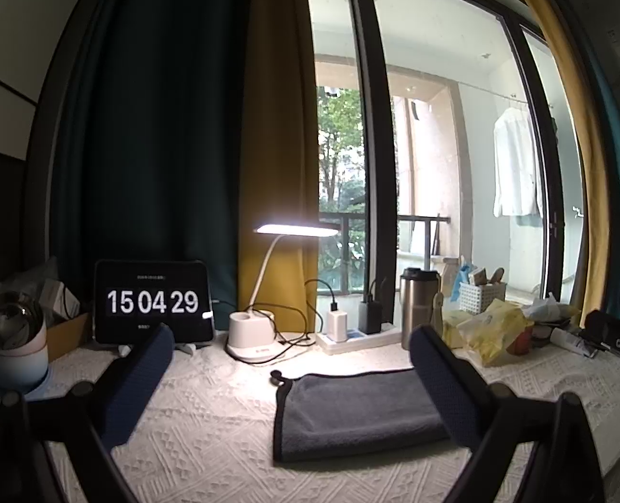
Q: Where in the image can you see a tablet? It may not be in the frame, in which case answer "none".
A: <154, 303>
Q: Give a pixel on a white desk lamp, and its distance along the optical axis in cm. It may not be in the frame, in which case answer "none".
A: <250, 329>, 54.6 centimeters
